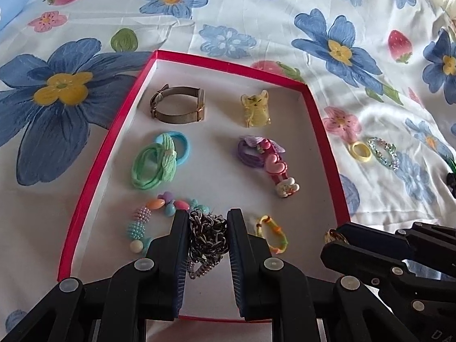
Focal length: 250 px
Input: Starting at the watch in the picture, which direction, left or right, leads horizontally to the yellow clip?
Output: Right
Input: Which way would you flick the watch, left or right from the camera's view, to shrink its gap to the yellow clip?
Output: Right
